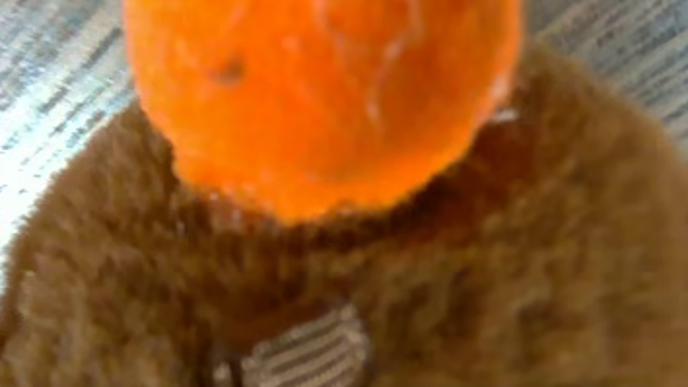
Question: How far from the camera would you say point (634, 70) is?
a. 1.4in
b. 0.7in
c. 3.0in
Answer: c. 3.0in

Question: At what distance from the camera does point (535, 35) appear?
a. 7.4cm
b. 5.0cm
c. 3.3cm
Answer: a. 7.4cm

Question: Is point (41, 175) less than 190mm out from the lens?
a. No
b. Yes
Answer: b. Yes

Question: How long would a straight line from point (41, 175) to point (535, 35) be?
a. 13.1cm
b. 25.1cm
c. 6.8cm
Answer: c. 6.8cm

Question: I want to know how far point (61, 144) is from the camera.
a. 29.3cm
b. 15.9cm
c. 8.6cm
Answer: c. 8.6cm

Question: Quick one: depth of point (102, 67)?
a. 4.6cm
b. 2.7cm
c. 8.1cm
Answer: c. 8.1cm

